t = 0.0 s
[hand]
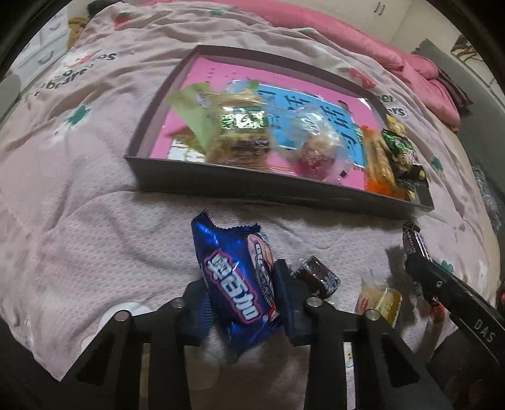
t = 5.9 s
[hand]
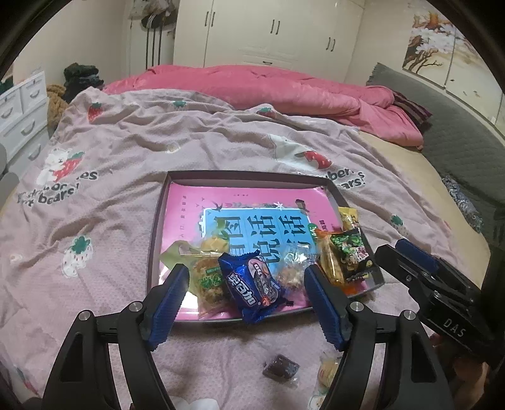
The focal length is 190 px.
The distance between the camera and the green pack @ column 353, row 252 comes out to 221 millimetres.
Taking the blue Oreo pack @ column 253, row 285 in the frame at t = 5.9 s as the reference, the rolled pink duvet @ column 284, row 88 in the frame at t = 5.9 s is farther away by 476 millimetres.
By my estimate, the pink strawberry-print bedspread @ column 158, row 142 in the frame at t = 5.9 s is 361 millimetres from the camera.
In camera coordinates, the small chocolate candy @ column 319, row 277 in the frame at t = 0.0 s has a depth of 109 millimetres.
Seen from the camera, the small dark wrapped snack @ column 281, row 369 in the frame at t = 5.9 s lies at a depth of 148 millimetres.
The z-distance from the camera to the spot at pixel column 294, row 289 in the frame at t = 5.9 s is 202 millimetres.
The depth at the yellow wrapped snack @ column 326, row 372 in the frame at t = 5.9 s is 155 millimetres.
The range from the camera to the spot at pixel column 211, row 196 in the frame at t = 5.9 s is 306 millimetres.
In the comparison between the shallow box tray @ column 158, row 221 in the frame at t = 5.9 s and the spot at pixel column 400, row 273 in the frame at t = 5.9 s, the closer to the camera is the spot at pixel column 400, row 273 in the frame at t = 5.9 s.
